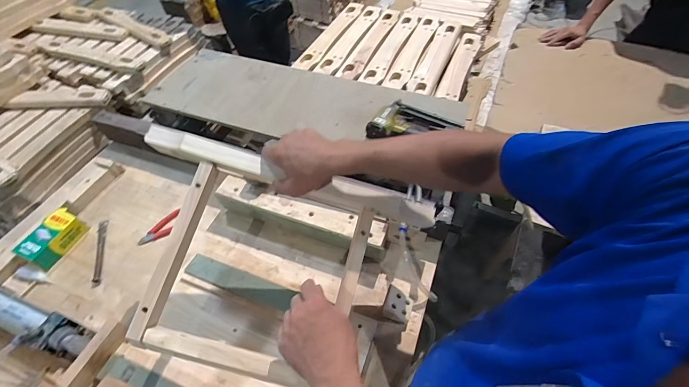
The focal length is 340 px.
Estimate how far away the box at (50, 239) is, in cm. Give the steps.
Edges: (28, 261), (75, 215)
Physical span: about 15.1 cm
Span in pixels = sqrt((75 - 28)^2 + (261 - 215)^2) = 66 px
Depth = focal length * physical span / span in pixels = 340 * 15.1 / 66 = 77.8 cm
